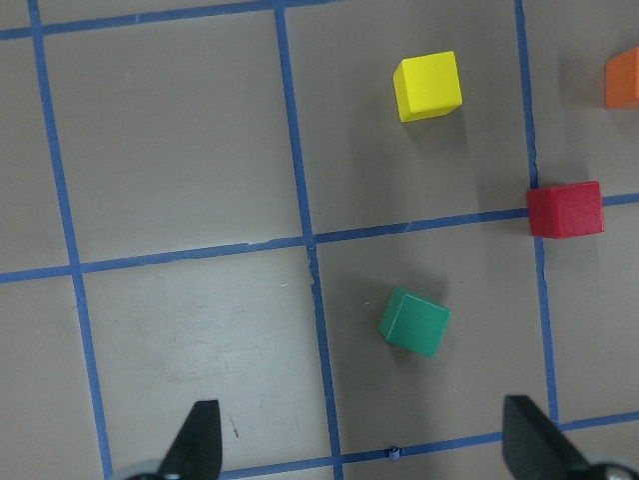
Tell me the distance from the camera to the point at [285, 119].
18.4 in
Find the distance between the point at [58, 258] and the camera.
18.3 in
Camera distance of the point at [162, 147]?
18.2 in
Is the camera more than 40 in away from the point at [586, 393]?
Nope
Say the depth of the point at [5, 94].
17.8 in
